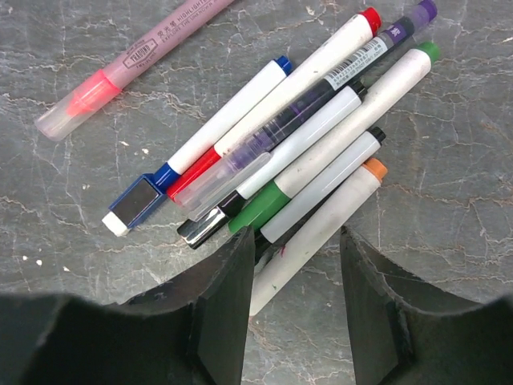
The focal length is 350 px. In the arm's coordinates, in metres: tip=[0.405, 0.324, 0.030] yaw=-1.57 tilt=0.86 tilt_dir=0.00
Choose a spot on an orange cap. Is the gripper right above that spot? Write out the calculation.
Orange cap: at (372, 164)
Going straight down, the gripper lands at: (297, 231)
Gap right in the picture ≈ 0.034 m
Gap up in the picture ≈ 0.030 m
Picture right, in the arm's axes = (cos(yaw), sin(yaw)) = (cos(-1.57), sin(-1.57)) = (0.001, -1.000)
Picture up, in the arm's axes = (-sin(yaw), cos(yaw)) = (1.000, 0.001)
Move = gap right × picture right + gap up × picture up = 0.034 × (0.001, -1.000) + 0.030 × (1.000, 0.001) = (0.030, -0.034) m
Target = tip + move = (0.405, 0.324) + (0.030, -0.034) = (0.435, 0.290) m
Distance to move = √(0.030² + (-0.034)²) = 0.045 m
Lined up (within 0.02 m)? 0.045 ≥ 0.02, so no
